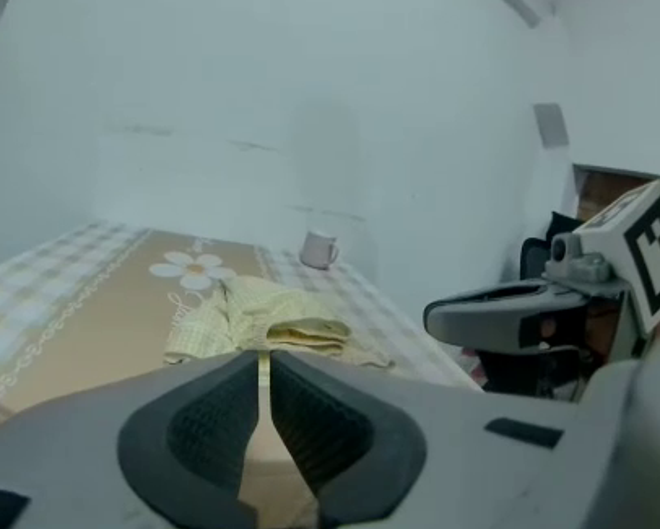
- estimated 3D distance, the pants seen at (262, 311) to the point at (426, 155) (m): 0.792
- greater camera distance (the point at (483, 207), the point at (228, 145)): point at (483, 207)
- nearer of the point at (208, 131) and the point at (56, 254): point at (56, 254)
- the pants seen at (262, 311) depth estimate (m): 0.301
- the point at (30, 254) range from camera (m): 0.241
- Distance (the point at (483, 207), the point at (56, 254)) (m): 1.397
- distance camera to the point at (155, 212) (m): 0.559
